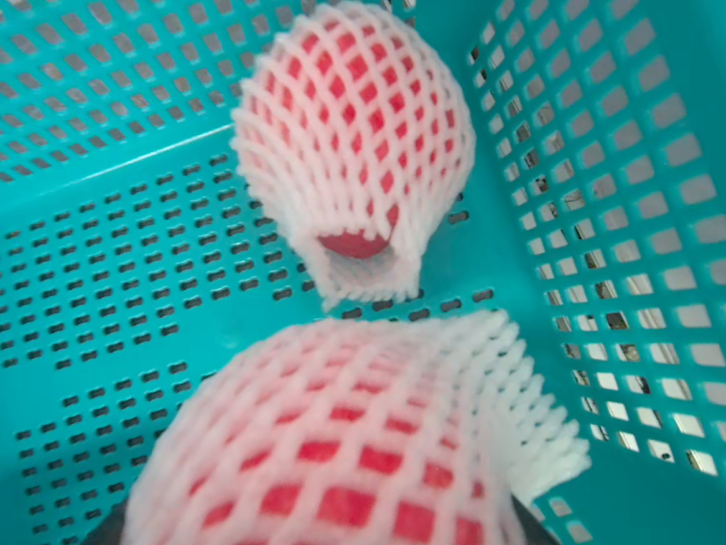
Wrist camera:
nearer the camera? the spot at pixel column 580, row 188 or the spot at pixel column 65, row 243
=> The nearer one is the spot at pixel column 580, row 188.
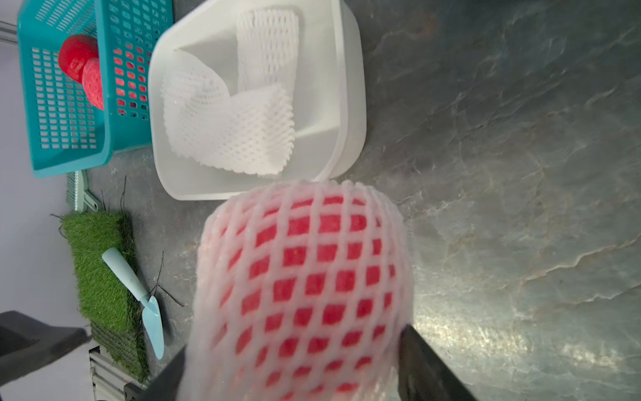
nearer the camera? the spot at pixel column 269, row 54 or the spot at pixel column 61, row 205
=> The nearer one is the spot at pixel column 269, row 54.
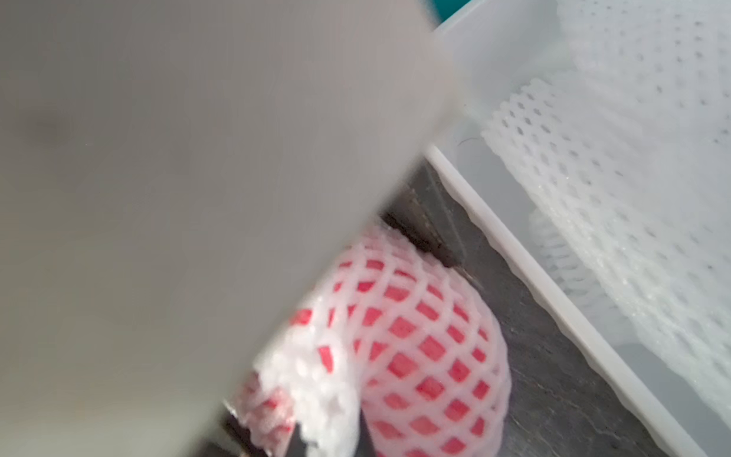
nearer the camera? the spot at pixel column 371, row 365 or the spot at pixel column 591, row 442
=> The nearer one is the spot at pixel column 371, row 365.
